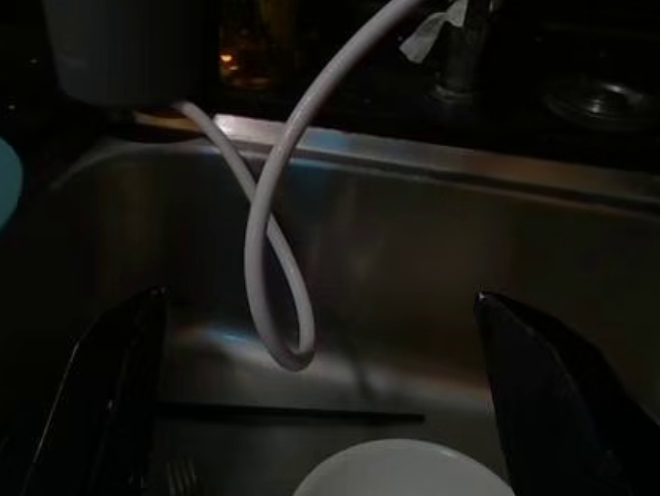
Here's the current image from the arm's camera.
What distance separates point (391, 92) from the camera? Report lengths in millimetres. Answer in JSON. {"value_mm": 463}
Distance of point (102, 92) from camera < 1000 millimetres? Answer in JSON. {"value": true}
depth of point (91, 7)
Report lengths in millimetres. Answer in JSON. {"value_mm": 379}
